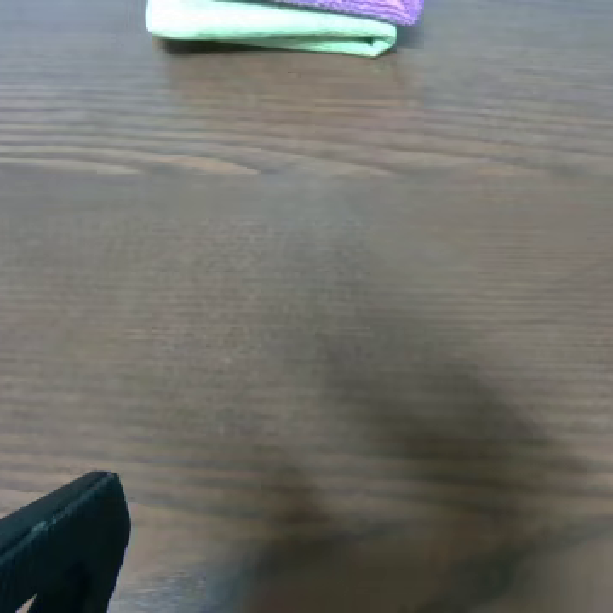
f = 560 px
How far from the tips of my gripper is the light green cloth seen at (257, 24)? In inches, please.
Roughly 13.2 in.
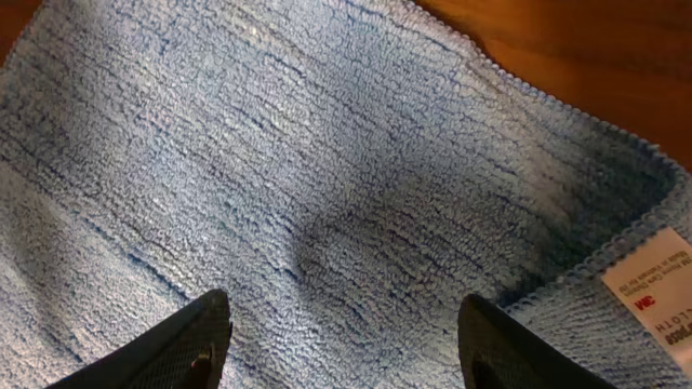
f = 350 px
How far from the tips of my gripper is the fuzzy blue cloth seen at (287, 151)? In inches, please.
Roughly 2.5 in.
